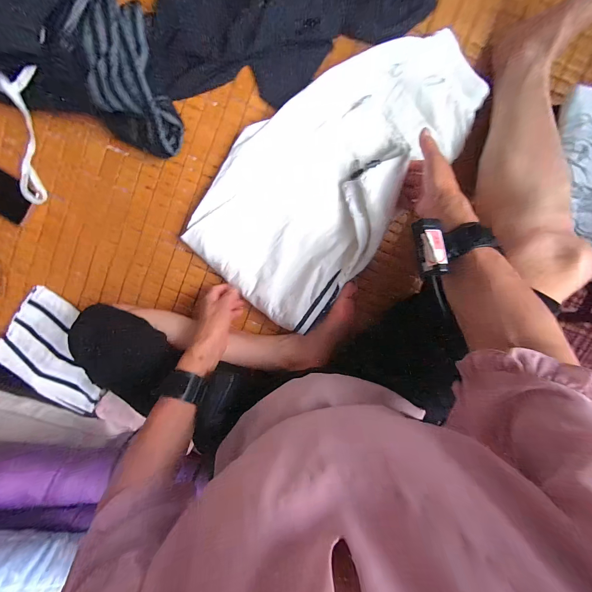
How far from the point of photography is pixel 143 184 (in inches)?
19.21

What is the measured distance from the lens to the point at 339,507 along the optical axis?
0.609ft

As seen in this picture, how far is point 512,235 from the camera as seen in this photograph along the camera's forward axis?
1.045ft

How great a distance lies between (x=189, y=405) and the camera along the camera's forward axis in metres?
0.337

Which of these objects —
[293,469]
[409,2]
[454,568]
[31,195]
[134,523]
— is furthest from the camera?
[31,195]

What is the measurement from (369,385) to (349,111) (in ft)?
1.461

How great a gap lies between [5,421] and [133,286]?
314mm

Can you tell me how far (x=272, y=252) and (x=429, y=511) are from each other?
39.3 centimetres

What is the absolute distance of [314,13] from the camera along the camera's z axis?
0.416 m

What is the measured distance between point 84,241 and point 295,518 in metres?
0.569

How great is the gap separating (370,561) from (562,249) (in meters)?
0.352

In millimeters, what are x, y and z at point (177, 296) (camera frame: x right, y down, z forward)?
(-233, 2, 512)

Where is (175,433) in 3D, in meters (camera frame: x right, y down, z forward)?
(-0.145, 0.164, 0.313)

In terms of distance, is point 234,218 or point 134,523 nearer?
point 134,523

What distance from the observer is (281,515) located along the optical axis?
186mm

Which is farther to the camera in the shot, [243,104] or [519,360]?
[243,104]

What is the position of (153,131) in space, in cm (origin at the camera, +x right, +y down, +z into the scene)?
(-23.1, -26.6, 42.2)

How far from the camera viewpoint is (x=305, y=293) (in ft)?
1.498

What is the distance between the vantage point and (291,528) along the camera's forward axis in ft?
0.586

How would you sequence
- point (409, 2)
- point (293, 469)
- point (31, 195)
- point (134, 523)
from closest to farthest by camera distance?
1. point (293, 469)
2. point (134, 523)
3. point (409, 2)
4. point (31, 195)

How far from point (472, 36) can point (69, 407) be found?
996 mm

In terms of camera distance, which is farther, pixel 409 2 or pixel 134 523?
pixel 409 2

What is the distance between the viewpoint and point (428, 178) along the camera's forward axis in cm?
36.7
